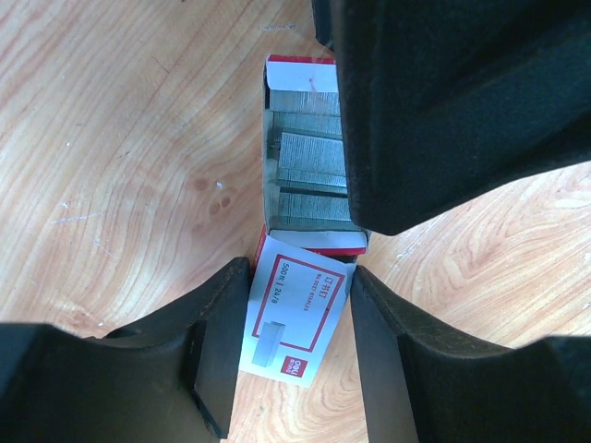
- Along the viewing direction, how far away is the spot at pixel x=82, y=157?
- Depth: 13.4 centimetres.
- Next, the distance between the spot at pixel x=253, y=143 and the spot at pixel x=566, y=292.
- Somewhere around 14.6 centimetres.
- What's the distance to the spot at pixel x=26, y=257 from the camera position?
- Close to 15.3 centimetres.
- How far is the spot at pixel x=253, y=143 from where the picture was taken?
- It's about 13.0 centimetres away.
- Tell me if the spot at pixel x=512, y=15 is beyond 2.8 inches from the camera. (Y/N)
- N.
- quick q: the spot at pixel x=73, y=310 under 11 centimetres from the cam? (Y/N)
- N.
